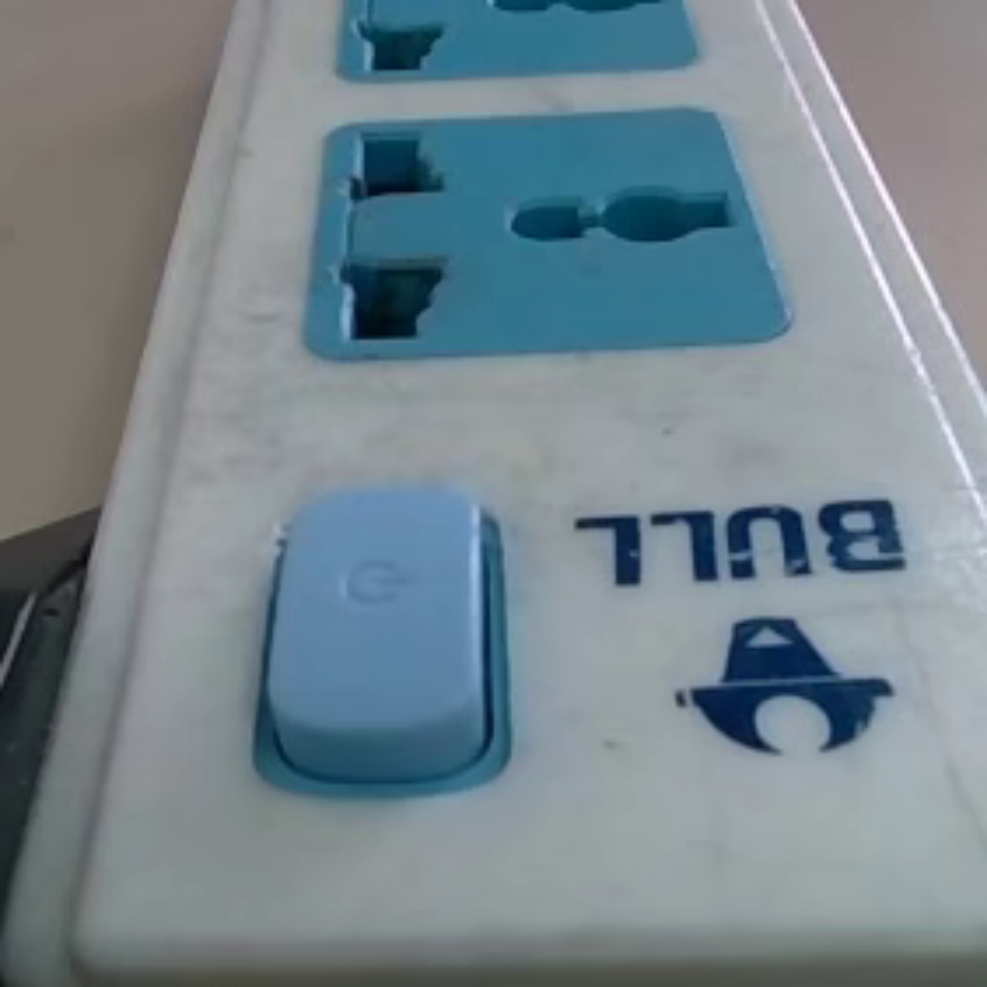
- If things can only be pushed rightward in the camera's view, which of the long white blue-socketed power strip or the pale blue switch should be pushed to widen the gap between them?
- The long white blue-socketed power strip.
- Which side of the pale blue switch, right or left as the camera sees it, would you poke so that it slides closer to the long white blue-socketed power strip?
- Left.
